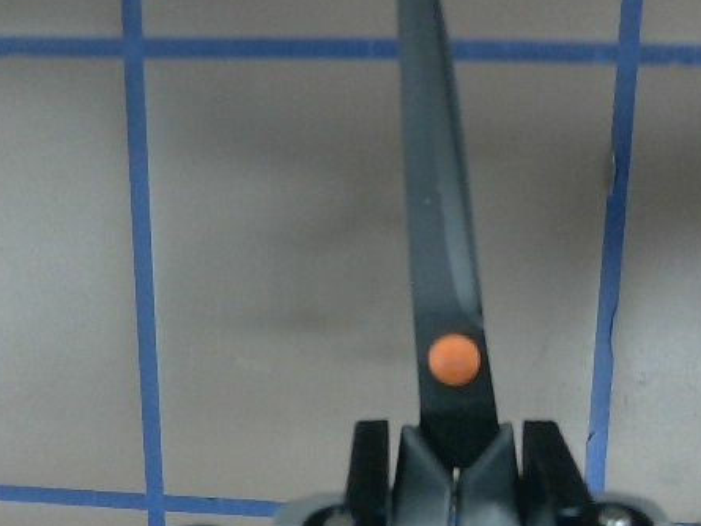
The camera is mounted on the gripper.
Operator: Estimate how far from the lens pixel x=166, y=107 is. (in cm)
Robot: Pixel x=166, y=107 appears at a camera distance of 38.0 cm.
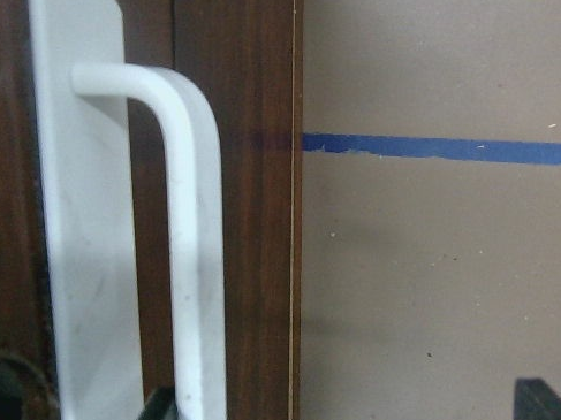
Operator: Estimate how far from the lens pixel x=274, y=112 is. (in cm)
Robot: Pixel x=274, y=112 appears at a camera distance of 24.7 cm.
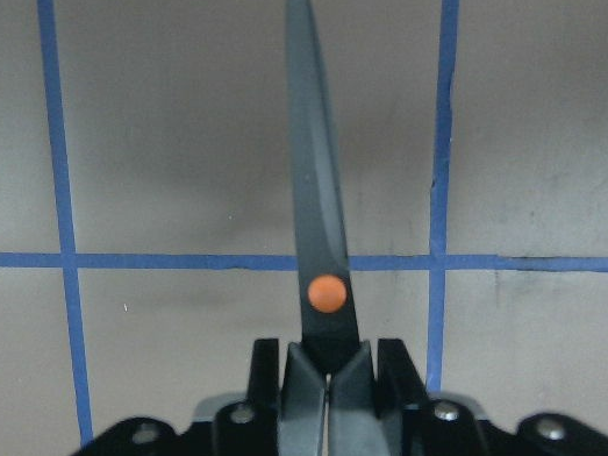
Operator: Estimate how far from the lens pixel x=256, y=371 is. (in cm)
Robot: Pixel x=256, y=371 appears at a camera distance of 12.7 cm.
